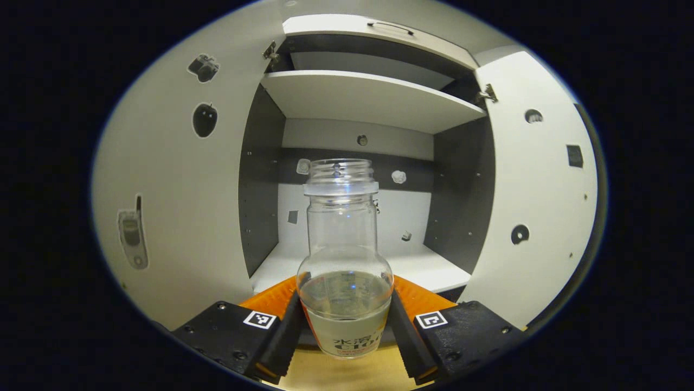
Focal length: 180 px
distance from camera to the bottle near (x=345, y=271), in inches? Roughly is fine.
3 inches.
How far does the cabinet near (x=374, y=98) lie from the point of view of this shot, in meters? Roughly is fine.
0.31 meters.
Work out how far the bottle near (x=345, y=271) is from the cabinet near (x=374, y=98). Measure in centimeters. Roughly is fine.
37 centimeters.
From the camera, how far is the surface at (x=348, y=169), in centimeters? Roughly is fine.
9 centimeters.
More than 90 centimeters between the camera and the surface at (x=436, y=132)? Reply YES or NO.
NO.
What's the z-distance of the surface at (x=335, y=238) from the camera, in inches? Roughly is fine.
4 inches.
